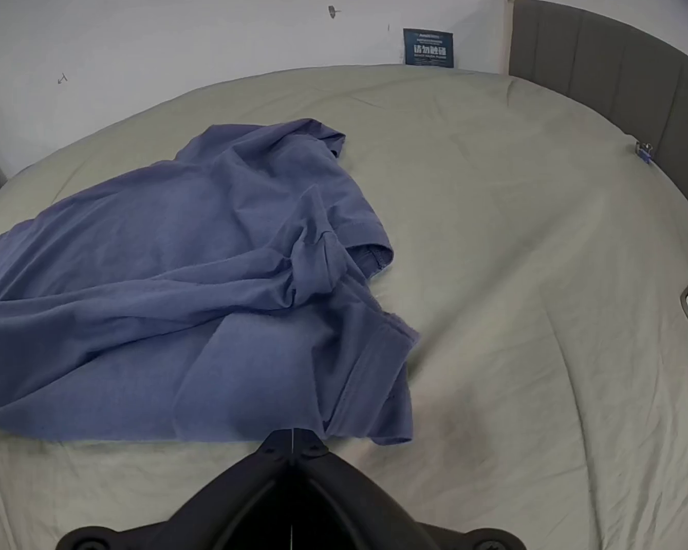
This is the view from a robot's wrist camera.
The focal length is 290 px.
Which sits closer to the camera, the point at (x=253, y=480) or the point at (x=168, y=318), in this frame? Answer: the point at (x=253, y=480)
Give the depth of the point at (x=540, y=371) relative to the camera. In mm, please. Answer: 146 millimetres
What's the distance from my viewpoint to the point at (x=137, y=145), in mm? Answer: 413 millimetres
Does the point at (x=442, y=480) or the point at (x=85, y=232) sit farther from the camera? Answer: the point at (x=85, y=232)
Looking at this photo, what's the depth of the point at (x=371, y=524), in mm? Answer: 50 millimetres
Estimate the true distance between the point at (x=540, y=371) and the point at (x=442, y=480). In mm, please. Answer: 88 millimetres
